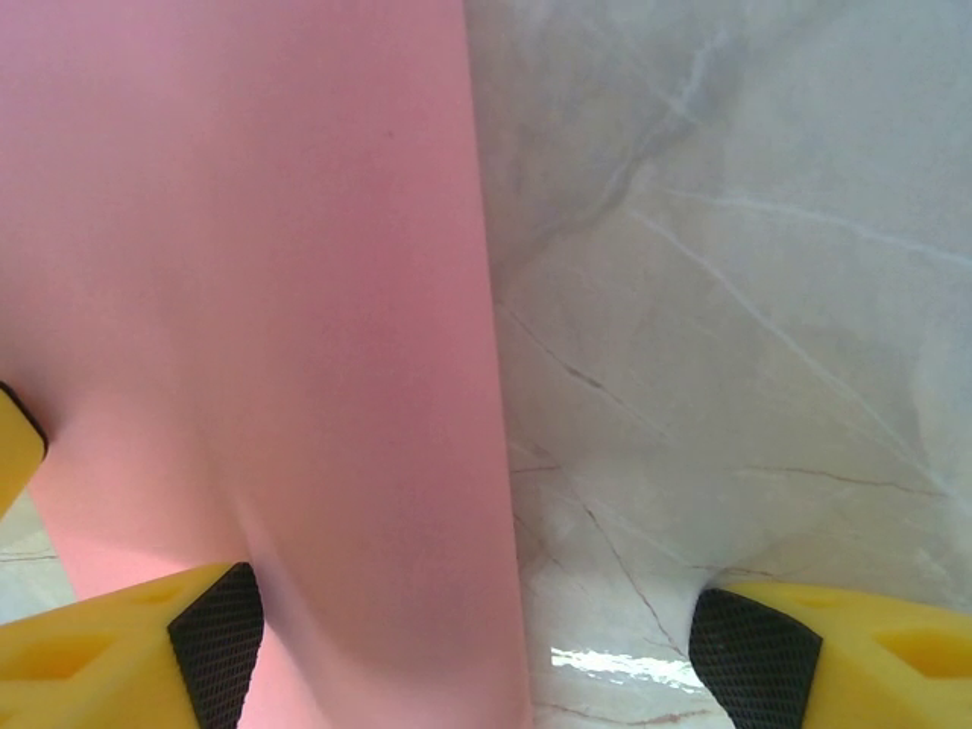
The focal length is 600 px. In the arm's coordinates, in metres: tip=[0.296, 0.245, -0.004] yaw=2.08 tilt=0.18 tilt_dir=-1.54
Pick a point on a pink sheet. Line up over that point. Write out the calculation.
Pink sheet: at (248, 345)
Where the gripper would land: (488, 591)
Offset right in the picture ≈ -0.031 m
Offset up in the picture ≈ 0.041 m
Picture right, in the arm's axes = (cos(yaw), sin(yaw)) = (cos(2.08), sin(2.08)) = (-0.487, 0.873)
Picture up, in the arm's axes = (-sin(yaw), cos(yaw)) = (-0.873, -0.487)
Move = offset right × picture right + offset up × picture up = -0.031 × (-0.487, 0.873) + 0.041 × (-0.873, -0.487) = (-0.021, -0.047) m
Goal = tip + move = (0.296, 0.245) + (-0.021, -0.047) = (0.275, 0.198) m
Distance to move = √((-0.021)² + (-0.047)²) = 0.051 m
Lined up before moving (within 0.02 m)? 0.051 ≥ 0.02, so no
